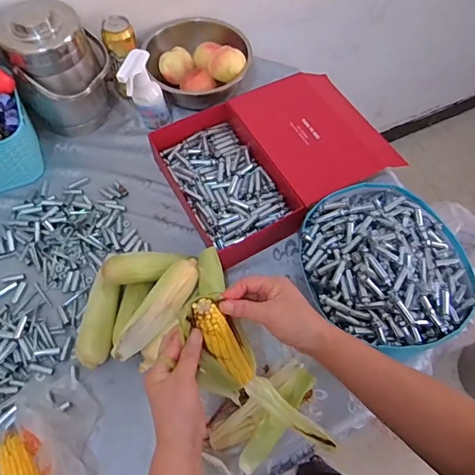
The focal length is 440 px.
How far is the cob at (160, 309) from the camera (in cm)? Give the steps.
Edge pixels: (195, 259), (121, 361)
True span ~ 20.0 cm
Span in pixels = sqrt((195 - 121)**2 + (361 - 259)**2) = 126 px
Distance = focal length * true span / span in pixels = 440 * 20.0 / 126 = 69.8 cm
